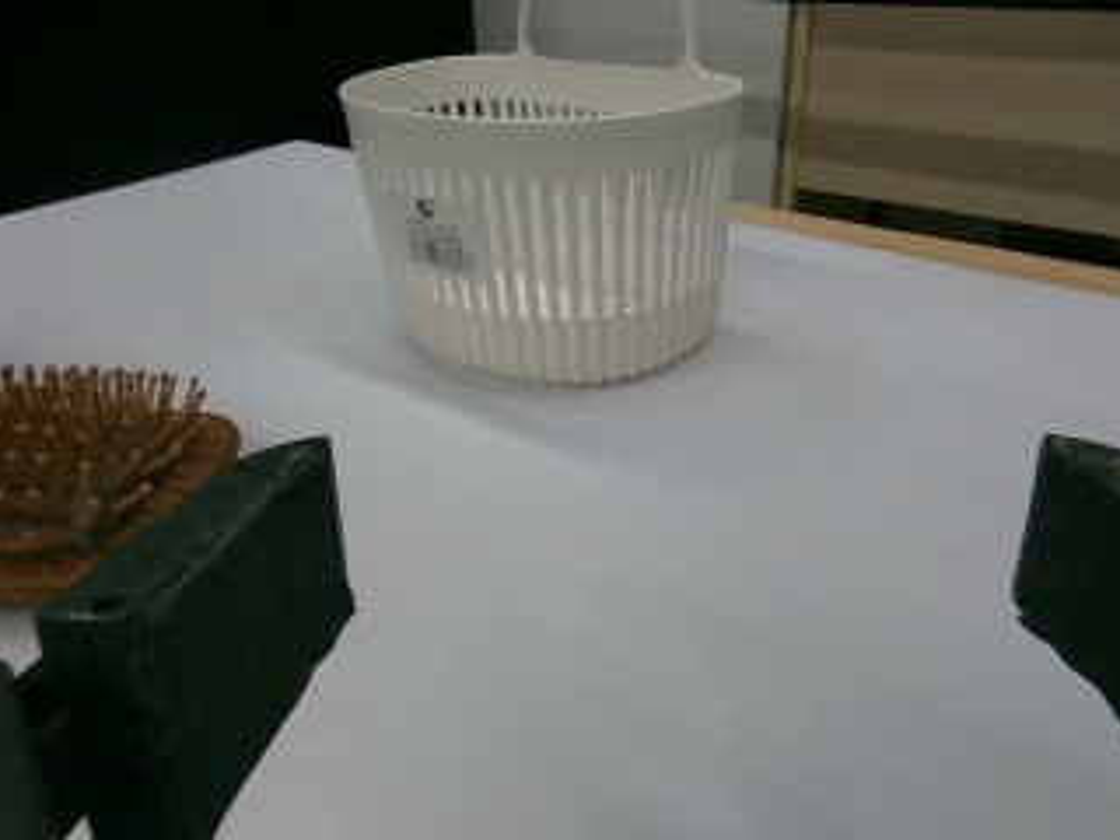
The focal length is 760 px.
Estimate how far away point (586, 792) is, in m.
0.159
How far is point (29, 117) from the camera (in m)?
1.159
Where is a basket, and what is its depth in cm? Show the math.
Pixel: (558, 264)
Edges: (365, 192), (733, 192)
Apparent size = 733 - 365 = 368 px
Real size ≈ 13.9 cm
Depth = focal length * real size / apparent size = 760 * 13.9 / 368 = 28.7 cm
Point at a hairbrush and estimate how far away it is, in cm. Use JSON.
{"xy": [33, 463], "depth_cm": 21.1}
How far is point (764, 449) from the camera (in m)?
0.260
